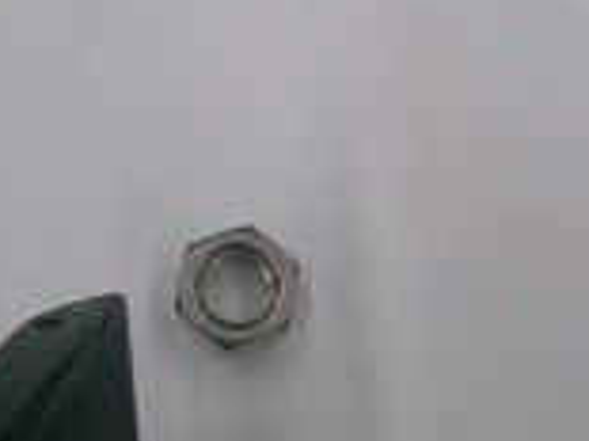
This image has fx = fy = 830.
Please tell me the depth of the spot at pixel (32,336) as seen from the camera.
About 0.087 meters.

distance from camera to the spot at pixel (366,385)?
About 0.158 meters.

Are the camera and the spot at pixel (283,17) more than 0.42 meters apart? Return a boolean.
False

At what distance from the camera does the spot at pixel (108,279) appear?
About 0.159 meters.

Estimate depth: the spot at pixel (427,172).
About 0.170 meters.

Find the distance between the spot at pixel (108,279) and the spot at pixel (427,172).
About 0.067 meters.

Any idea how far the spot at pixel (32,336) is from the spot at pixel (283,17)?
About 0.106 meters.

